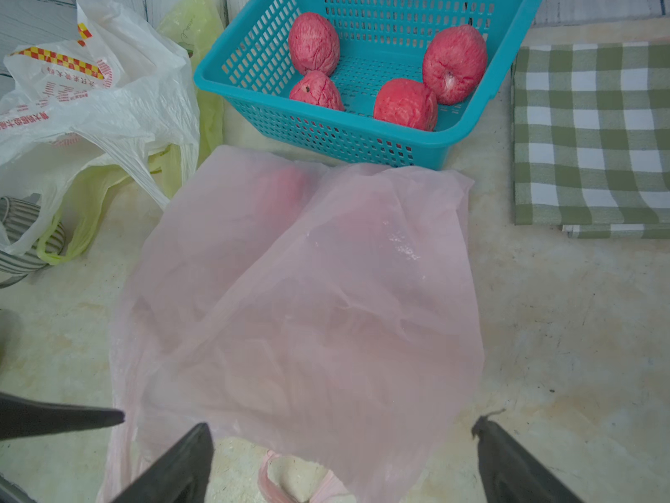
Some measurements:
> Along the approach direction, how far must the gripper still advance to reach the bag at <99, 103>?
314 millimeters from the fingertips.
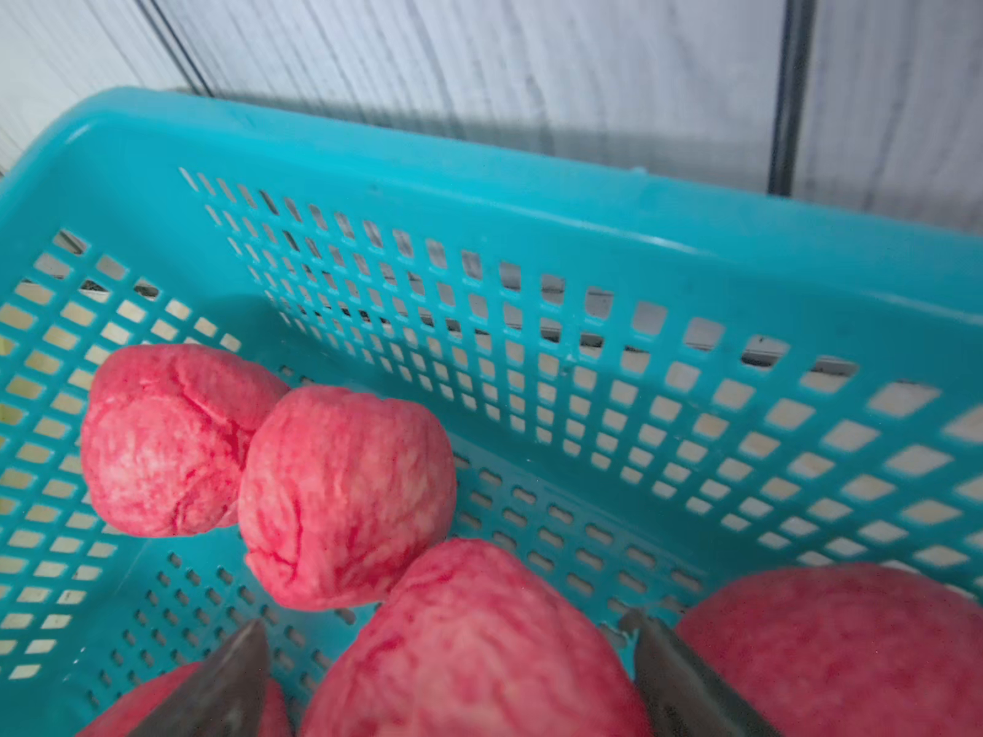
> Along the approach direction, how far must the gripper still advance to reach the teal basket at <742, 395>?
28 millimeters from the fingertips.
